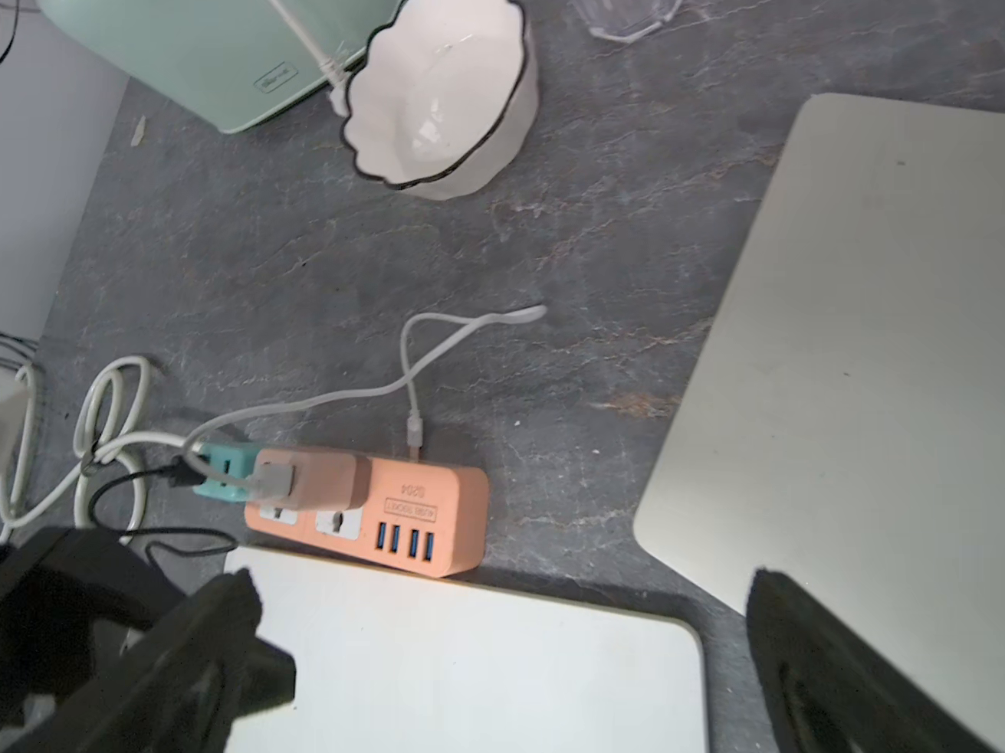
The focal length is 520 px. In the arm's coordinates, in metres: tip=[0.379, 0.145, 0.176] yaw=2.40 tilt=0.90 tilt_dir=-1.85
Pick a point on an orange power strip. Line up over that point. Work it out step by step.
Orange power strip: pixel (418, 525)
Spot straight below the gripper: (679, 533)
Gap right in the image ≈ -0.127 m
Gap up in the image ≈ -0.002 m
Image right, in the arm's axes = (cos(yaw), sin(yaw)) = (cos(2.40), sin(2.40)) = (-0.737, 0.675)
Image up, in the arm's axes = (-sin(yaw), cos(yaw)) = (-0.675, -0.737)
Move = gap right · image right + gap up · image up = -0.127 · (-0.737, 0.675) + (-0.002) · (-0.675, -0.737) = (0.095, -0.084) m
Target = tip + move = (0.379, 0.145) + (0.095, -0.084) = (0.474, 0.061) m
Distance to move = √(0.095² + (-0.084)²) = 0.127 m
Already lined up (within 0.02 m)? 0.127 ≥ 0.02, so no
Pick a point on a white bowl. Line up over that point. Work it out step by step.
White bowl: pixel (443, 87)
Spot straight below the gripper: (679, 533)
Gap right in the image ≈ -0.138 m
Gap up in the image ≈ 0.266 m
Image right, in the arm's axes = (cos(yaw), sin(yaw)) = (cos(2.40), sin(2.40)) = (-0.737, 0.675)
Image up, in the arm's axes = (-sin(yaw), cos(yaw)) = (-0.675, -0.737)
Move = gap right · image right + gap up · image up = -0.138 · (-0.737, 0.675) + 0.266 · (-0.675, -0.737) = (-0.078, -0.289) m
Target = tip + move = (0.379, 0.145) + (-0.078, -0.289) = (0.301, -0.144) m
Distance to move = √((-0.078)² + (-0.289)²) = 0.299 m
Already lined up (within 0.02 m)? 0.299 ≥ 0.02, so no
